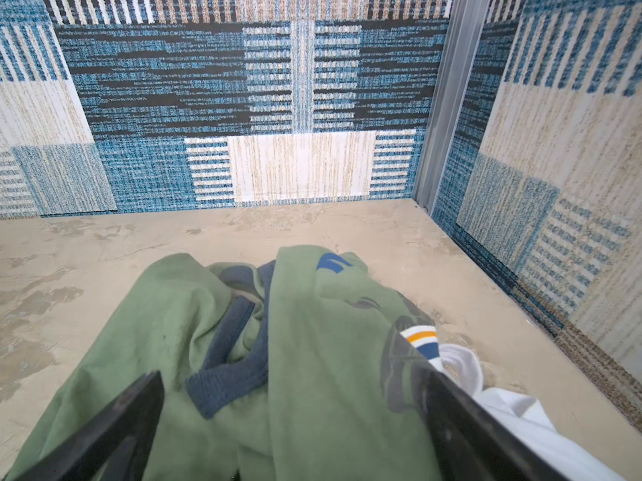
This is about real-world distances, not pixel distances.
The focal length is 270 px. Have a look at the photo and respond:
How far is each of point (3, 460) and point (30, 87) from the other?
448mm

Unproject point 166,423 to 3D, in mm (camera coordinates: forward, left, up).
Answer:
(117, 71, -78)

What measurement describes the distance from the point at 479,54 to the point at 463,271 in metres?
0.29

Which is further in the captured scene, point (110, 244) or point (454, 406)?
point (110, 244)

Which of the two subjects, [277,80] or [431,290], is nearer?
[431,290]

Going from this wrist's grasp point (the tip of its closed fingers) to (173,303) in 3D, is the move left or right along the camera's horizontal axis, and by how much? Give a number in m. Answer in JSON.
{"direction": "left", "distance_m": 0.088}

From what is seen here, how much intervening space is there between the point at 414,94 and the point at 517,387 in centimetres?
40.2

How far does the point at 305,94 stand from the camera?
427 mm

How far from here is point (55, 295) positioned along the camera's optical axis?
0.28m

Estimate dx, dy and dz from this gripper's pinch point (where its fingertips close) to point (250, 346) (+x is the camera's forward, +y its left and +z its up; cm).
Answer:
(6.3, 3.1, -0.9)

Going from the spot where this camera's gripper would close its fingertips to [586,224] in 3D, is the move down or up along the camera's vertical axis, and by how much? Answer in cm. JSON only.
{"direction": "up", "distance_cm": 6.4}

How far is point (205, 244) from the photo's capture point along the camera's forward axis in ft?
1.20

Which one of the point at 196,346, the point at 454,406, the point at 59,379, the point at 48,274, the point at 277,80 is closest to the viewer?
the point at 454,406

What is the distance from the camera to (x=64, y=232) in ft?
1.22

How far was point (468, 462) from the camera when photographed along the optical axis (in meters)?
0.08

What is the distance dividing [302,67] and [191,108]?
0.599 feet

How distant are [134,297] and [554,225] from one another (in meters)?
0.41

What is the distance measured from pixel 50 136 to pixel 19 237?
154 millimetres

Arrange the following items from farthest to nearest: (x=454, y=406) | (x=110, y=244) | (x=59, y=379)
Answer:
(x=110, y=244), (x=59, y=379), (x=454, y=406)

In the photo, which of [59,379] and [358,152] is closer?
[59,379]

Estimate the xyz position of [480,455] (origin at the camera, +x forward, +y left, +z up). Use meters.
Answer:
(0.074, -0.040, -0.051)

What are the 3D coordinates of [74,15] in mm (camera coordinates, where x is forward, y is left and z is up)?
(323, 329, 280)

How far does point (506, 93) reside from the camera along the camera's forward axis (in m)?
0.36

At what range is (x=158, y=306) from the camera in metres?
0.17

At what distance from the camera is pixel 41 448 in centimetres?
13.2

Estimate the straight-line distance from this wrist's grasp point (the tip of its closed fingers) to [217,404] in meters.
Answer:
0.04

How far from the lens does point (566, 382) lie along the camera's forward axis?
24.2 cm
